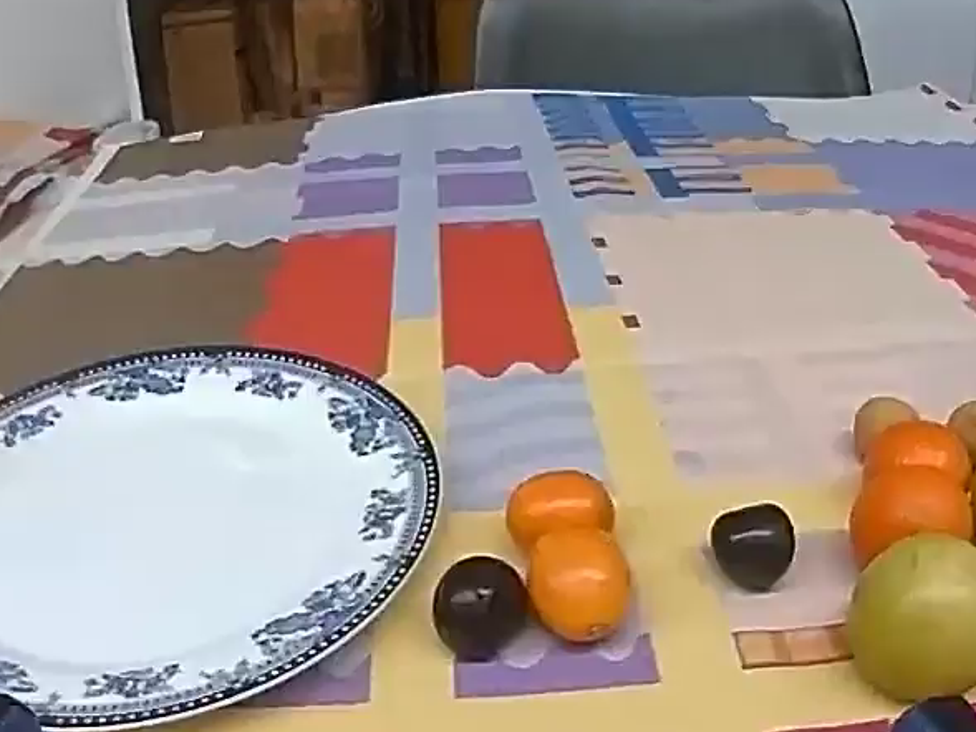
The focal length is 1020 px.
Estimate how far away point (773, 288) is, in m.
0.51
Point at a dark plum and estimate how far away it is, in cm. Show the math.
Pixel: (479, 606)
Edges: (441, 642), (516, 572)
Span in the image = √((516 - 441)² + (642 - 572)²) = 103 px
True span ≈ 3.1 cm
Distance = focal length · true span / span in the image = 1020 · 3.1 / 103 = 30.7 cm
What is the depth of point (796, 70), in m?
0.86
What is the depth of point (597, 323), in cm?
48.3
